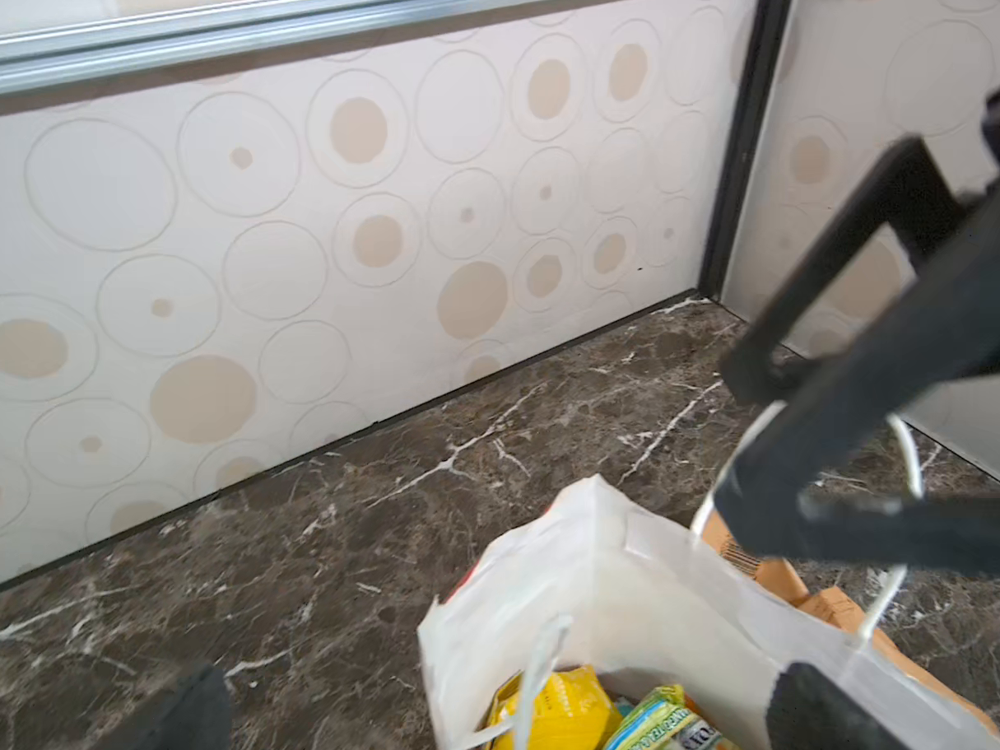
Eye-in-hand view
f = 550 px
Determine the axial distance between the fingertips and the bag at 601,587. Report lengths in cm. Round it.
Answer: approx. 20 cm
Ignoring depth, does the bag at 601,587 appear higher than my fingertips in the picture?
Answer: yes
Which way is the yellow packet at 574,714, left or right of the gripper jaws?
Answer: right
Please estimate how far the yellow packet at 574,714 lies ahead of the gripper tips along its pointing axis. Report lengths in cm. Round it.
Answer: approx. 16 cm
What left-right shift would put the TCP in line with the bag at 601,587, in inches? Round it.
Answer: 3 in right
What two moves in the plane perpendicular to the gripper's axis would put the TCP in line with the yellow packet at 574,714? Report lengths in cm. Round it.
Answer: 5 cm right, 24 cm down
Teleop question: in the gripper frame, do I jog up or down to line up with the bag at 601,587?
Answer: down
